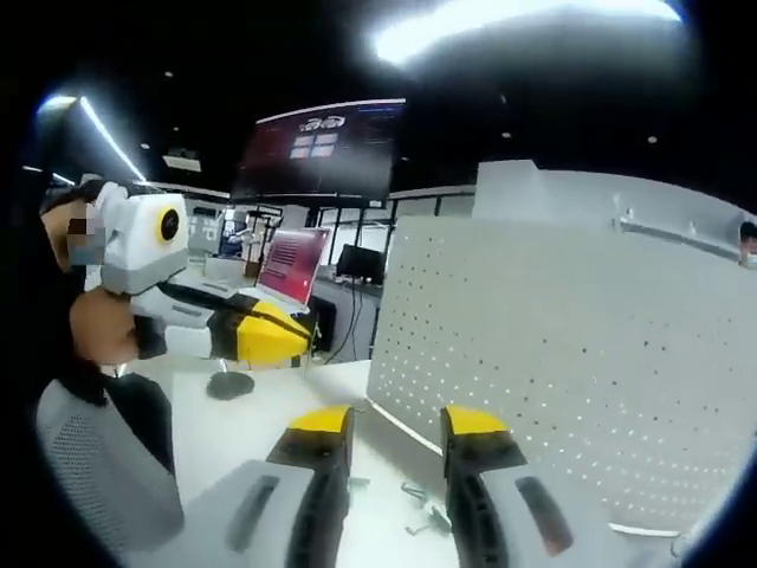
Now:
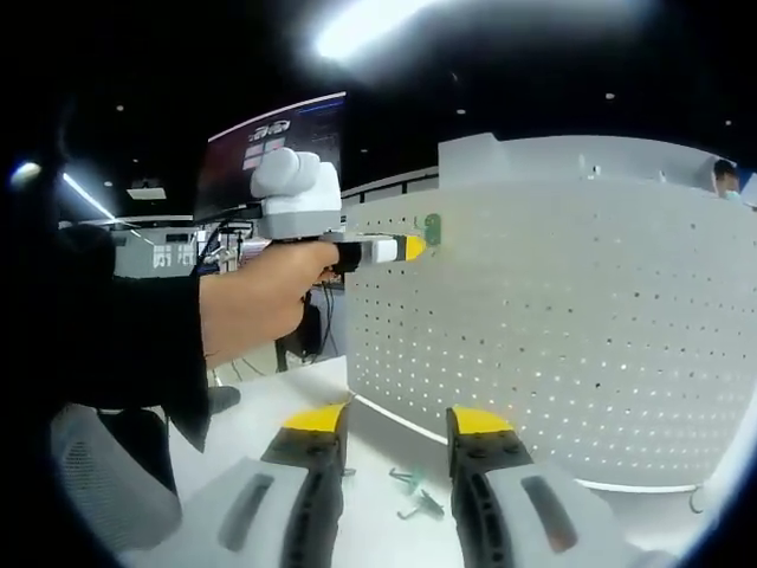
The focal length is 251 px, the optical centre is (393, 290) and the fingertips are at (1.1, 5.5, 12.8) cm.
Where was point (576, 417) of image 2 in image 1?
[573, 450]
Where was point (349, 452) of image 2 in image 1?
[356, 456]
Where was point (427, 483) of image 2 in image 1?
[438, 500]
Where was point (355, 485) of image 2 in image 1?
[367, 495]
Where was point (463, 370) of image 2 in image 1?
[474, 391]
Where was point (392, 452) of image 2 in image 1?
[405, 467]
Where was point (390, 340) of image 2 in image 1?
[410, 351]
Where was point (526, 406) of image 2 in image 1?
[528, 433]
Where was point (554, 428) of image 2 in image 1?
[551, 457]
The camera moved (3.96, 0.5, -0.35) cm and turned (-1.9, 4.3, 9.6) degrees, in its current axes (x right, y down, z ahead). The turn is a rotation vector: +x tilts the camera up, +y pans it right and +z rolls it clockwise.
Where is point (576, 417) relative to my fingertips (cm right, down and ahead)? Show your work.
Match in image 1: (573, 450)
Lens distortion: too large to triangulate
Depth by eye ≈ 20.3 cm
Right of the camera ≈ 21.1 cm
Down from the camera ≈ 14.6 cm
Offset = (right, down, depth) - fingertips = (21.1, 14.6, 20.3) - (1.1, 5.5, 12.8) = (20.0, 9.1, 7.5) cm
Between the fingers? no
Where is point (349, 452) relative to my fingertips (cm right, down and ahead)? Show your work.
Match in image 1: (356, 456)
Lens distortion: too large to triangulate
Depth by eye ≈ 30.7 cm
Right of the camera ≈ -6.4 cm
Down from the camera ≈ 23.7 cm
Offset = (right, down, depth) - fingertips = (-6.4, 23.7, 30.7) - (1.1, 5.5, 12.8) = (-7.5, 18.2, 17.9) cm
Between the fingers? no
